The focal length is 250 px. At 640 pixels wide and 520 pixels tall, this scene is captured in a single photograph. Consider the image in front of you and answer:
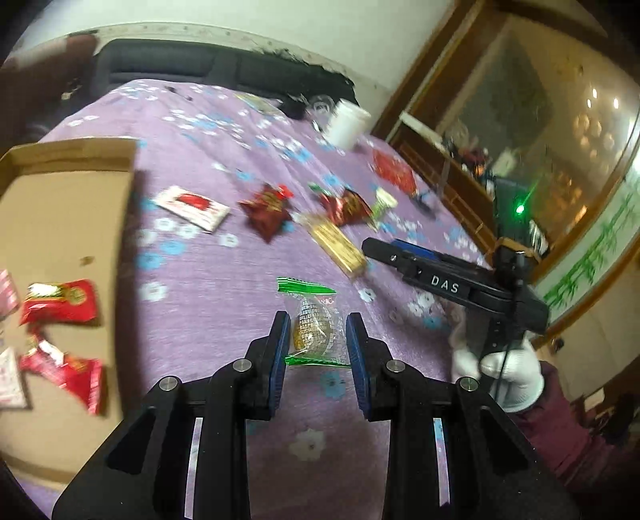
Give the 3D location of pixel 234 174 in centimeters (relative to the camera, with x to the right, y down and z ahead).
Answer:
(-10.6, -11.2, 29.0)

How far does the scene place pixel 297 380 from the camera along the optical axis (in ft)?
0.531

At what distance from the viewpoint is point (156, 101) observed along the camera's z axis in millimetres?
354

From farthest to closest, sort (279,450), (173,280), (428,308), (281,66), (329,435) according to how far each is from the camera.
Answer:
(281,66)
(428,308)
(173,280)
(329,435)
(279,450)

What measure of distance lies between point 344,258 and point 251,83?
4.733 ft

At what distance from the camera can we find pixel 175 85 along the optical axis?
0.461m

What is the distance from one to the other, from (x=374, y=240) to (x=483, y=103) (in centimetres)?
162.0

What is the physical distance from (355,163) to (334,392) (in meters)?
0.465

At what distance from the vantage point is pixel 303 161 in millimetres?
391

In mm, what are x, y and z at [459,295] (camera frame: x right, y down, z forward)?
(97, 23, 148)

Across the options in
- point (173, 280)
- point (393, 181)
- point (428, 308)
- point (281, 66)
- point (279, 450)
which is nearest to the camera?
point (279, 450)

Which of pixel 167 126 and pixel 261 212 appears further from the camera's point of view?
pixel 167 126

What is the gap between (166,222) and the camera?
0.651 ft

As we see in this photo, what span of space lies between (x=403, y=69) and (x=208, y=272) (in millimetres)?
2173

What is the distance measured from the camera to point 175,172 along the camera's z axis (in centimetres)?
24.7

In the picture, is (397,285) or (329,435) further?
(397,285)

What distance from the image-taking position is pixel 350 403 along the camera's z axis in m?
0.165

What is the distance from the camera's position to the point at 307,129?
21.40 inches

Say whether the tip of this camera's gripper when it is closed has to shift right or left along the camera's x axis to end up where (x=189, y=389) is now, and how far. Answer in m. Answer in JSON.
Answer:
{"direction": "left", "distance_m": 0.043}

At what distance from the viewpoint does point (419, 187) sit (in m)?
0.570

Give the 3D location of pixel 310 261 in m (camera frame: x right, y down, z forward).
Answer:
(-0.007, 0.000, 0.251)

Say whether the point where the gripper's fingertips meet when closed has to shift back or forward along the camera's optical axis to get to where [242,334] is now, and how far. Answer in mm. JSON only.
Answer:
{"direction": "forward", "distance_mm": 38}

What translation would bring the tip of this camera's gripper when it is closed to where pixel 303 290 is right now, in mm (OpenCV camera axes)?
(-7, -19, 8)

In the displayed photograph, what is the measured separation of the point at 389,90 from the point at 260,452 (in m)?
2.236

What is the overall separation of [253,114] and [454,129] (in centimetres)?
142.3

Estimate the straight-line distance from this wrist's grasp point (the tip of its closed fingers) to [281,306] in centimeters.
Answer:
7.5
